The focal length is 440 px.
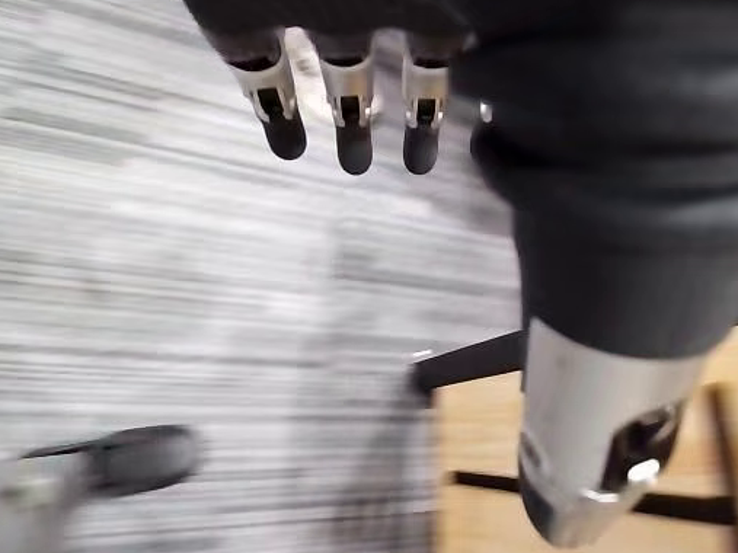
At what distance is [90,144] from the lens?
0.70 m

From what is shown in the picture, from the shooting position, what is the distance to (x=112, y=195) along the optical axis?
0.68 meters

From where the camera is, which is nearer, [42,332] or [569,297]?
[569,297]

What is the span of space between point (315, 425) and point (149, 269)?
331mm

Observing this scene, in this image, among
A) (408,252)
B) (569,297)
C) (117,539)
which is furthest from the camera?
(408,252)

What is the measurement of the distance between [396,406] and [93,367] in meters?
0.42

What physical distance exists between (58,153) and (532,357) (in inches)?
31.38

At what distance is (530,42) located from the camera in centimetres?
5.1

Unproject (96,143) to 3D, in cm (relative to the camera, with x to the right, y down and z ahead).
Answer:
(-41.3, -20.3, 70.5)

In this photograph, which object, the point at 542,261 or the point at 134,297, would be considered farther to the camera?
the point at 134,297

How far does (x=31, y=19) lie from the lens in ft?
2.45

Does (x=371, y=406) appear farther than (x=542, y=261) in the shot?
Yes

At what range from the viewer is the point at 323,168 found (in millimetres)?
810

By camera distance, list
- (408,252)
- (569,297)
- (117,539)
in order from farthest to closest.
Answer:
(408,252) > (117,539) > (569,297)

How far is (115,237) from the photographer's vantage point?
66.5 cm

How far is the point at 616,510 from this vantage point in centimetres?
8.9

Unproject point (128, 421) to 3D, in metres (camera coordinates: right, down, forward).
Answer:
(-0.307, 0.186, 0.597)

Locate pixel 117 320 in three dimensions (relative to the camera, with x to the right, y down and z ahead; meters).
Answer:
(-0.341, 0.060, 0.630)

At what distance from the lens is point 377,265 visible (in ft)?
2.55

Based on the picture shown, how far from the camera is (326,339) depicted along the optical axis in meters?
0.71

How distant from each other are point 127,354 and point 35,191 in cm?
26.8

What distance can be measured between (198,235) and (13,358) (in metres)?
0.27

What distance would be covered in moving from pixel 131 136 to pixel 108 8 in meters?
0.26
